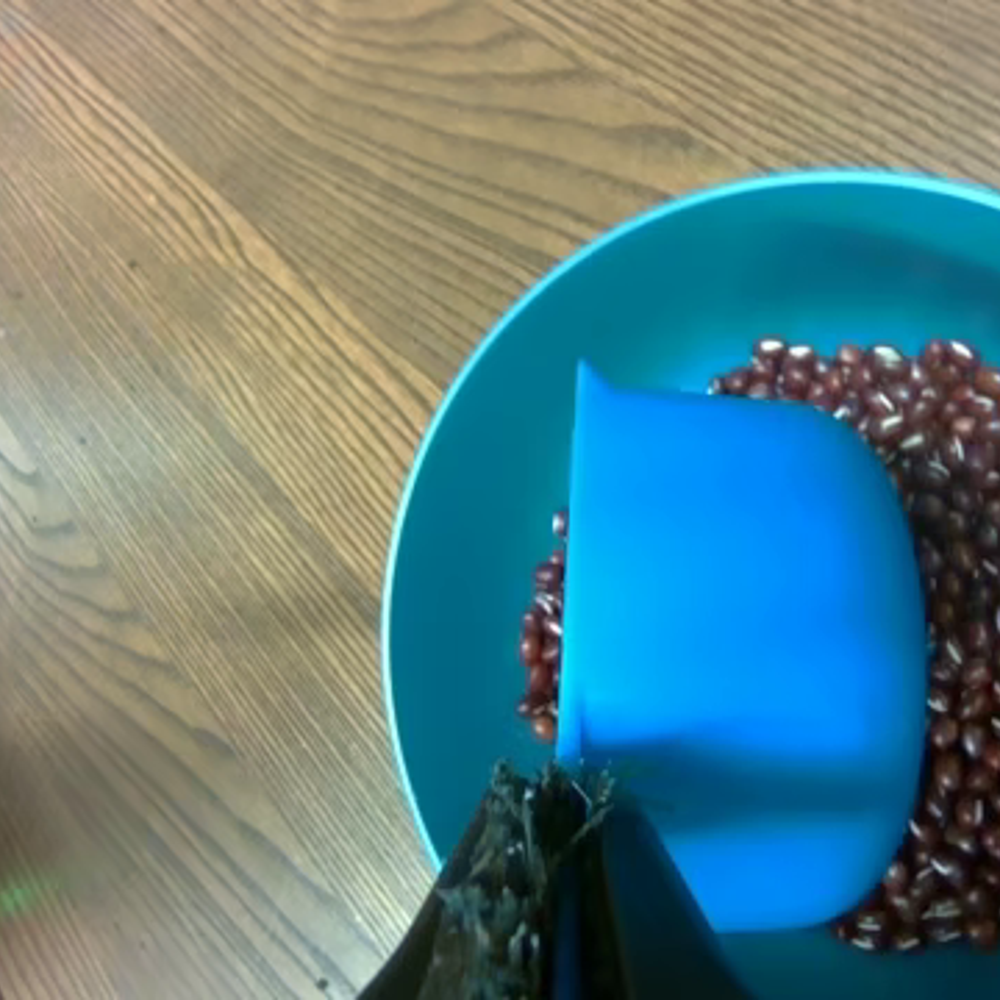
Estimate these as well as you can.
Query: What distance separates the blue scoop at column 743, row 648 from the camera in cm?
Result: 10.7
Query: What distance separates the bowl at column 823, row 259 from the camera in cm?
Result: 18.1
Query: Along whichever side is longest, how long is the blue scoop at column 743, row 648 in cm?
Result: 7.3
